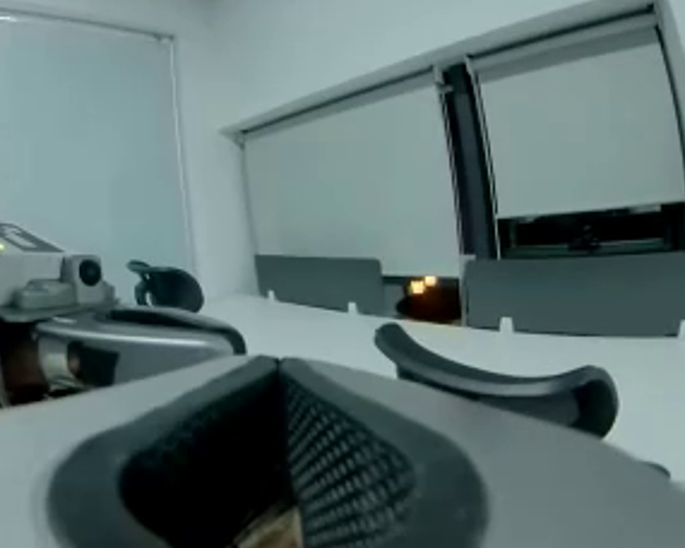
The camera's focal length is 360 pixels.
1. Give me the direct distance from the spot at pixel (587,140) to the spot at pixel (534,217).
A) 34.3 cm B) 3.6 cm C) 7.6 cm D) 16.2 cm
A
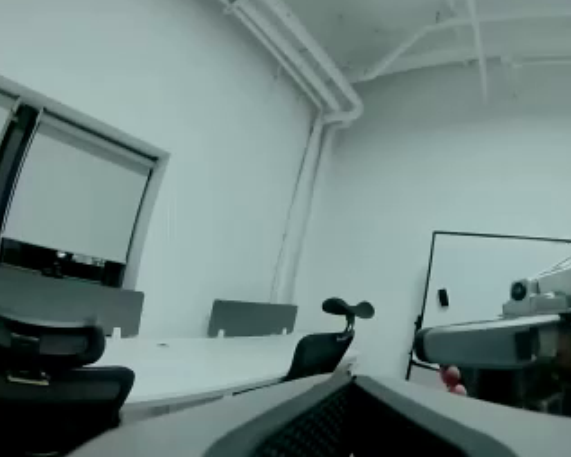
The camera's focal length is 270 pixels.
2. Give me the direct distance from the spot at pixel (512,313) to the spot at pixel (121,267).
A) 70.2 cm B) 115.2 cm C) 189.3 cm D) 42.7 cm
C
